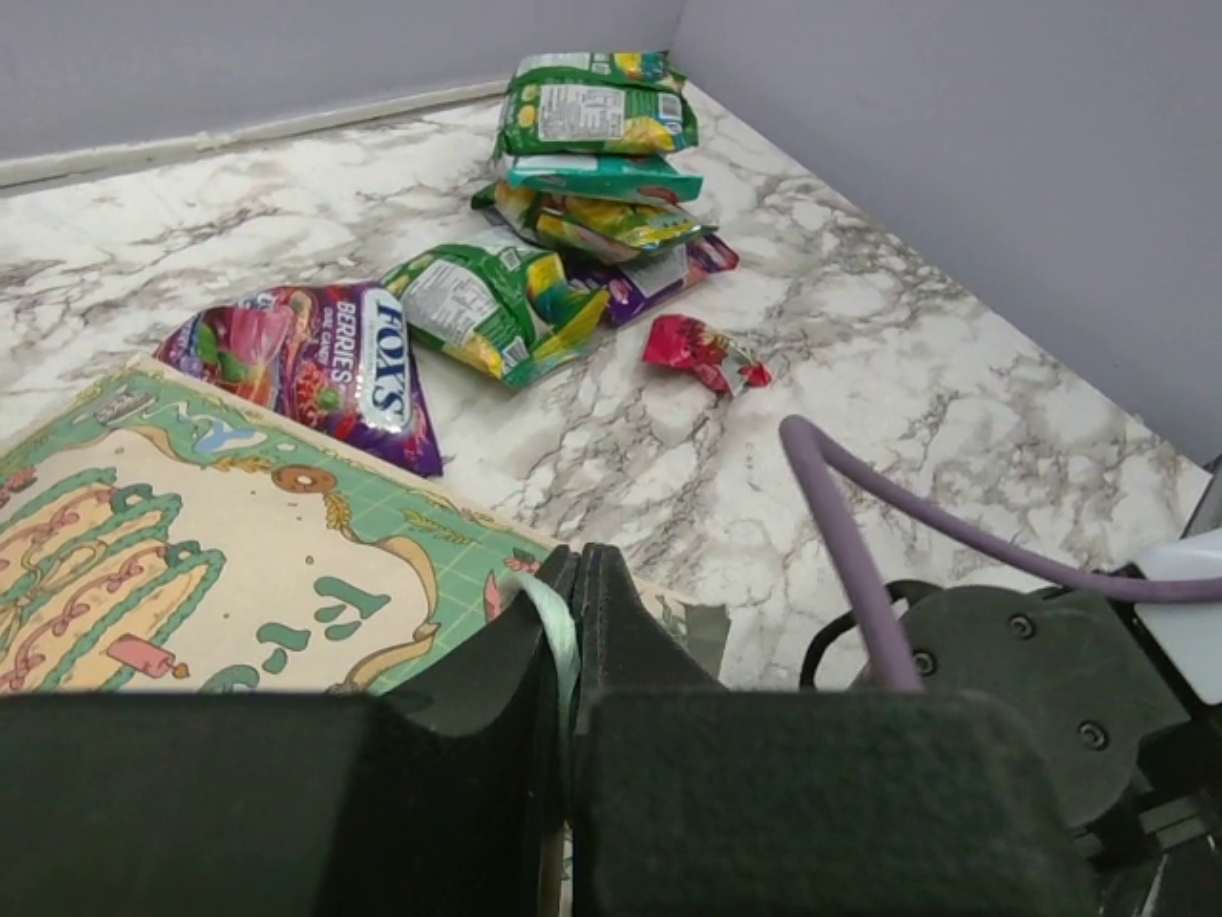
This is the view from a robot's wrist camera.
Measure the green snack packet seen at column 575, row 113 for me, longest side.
Approximately 13.6 cm
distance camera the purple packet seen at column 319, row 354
Approximately 41.1 cm
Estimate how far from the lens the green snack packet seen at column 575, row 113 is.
Approximately 51.9 cm
